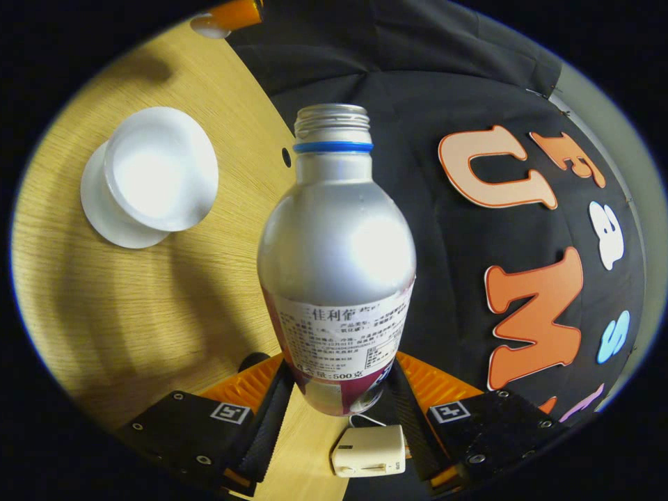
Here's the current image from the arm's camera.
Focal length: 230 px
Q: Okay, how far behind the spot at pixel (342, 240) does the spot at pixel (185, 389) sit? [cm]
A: 4.9
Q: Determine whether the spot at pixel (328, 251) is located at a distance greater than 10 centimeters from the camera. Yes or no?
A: No
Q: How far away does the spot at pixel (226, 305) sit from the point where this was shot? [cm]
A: 20.6
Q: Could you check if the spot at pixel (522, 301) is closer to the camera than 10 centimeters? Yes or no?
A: No
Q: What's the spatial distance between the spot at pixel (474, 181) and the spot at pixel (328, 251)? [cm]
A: 54.9
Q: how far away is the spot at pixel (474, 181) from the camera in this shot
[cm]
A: 45.2
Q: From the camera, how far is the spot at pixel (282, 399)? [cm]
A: 9.7
